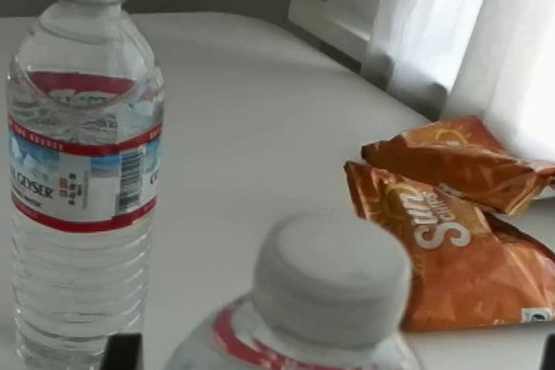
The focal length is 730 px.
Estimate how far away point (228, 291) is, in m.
0.441
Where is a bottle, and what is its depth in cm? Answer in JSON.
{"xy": [85, 78], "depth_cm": 26.9}
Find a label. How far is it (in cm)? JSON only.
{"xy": [85, 186], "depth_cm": 28.9}
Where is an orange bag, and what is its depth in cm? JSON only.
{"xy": [489, 276], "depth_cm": 43.8}
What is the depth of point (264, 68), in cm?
78.4
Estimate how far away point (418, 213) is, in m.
0.464
